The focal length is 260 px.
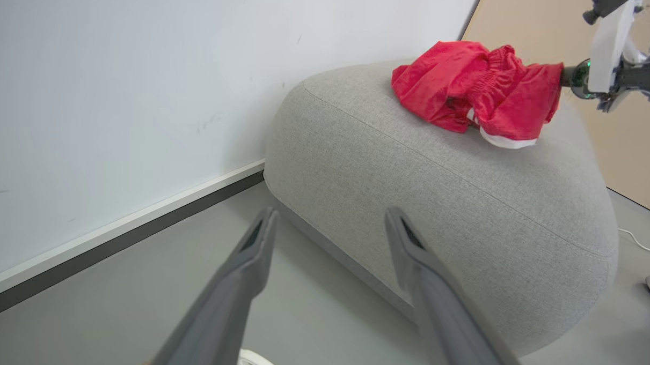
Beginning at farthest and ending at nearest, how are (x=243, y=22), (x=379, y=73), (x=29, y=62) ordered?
(x=379, y=73) → (x=243, y=22) → (x=29, y=62)

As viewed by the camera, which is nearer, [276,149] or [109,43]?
[109,43]

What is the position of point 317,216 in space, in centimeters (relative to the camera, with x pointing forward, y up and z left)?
(47.8, -6.2, 1.6)

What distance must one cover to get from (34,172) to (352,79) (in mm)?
458

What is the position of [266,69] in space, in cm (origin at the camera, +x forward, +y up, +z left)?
(51.3, 22.4, 11.8)

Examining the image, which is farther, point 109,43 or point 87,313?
point 87,313

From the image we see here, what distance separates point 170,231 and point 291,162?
0.925 ft

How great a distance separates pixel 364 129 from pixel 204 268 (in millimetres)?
373

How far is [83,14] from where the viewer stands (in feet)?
0.849

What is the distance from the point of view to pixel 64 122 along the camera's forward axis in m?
0.299

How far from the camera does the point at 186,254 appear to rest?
0.485m

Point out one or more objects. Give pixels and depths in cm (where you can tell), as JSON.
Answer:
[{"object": "white cord", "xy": [637, 243]}, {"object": "red clothing", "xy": [474, 88], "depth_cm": 34.0}]

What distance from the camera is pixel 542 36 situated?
1050 millimetres

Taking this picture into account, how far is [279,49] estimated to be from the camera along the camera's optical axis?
51.1 centimetres

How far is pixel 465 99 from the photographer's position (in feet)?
1.165

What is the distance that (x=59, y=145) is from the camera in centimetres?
30.8

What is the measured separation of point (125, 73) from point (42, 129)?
11.4 cm

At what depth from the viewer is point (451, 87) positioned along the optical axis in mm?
338
